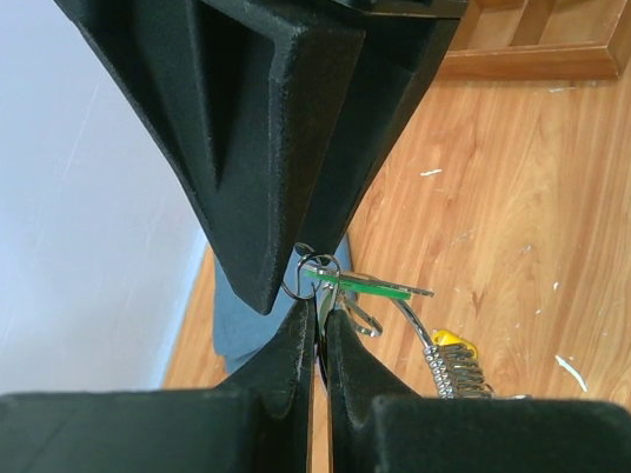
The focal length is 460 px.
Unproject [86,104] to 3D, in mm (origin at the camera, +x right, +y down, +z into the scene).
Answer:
(-333, -193, 680)

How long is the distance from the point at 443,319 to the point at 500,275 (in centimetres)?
7.0

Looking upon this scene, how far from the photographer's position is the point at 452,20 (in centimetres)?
11.3

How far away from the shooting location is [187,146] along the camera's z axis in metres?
0.111

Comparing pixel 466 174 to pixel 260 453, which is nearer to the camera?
pixel 260 453

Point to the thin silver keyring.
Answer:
(338, 268)

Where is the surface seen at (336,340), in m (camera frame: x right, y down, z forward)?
(0.005, 0.024, 0.105)

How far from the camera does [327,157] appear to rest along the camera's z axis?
0.135 m

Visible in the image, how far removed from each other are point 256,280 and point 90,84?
2.244 ft

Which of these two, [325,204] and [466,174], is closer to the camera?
[325,204]

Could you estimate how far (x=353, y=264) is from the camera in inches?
21.61

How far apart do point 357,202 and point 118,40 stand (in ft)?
0.241

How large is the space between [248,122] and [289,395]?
58 millimetres

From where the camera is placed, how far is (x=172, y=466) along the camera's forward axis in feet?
0.098

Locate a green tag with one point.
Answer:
(384, 291)

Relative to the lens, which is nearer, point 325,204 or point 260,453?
point 260,453

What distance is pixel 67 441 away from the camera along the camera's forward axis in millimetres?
31

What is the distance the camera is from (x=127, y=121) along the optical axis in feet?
2.361

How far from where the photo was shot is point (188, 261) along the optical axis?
2.646ft
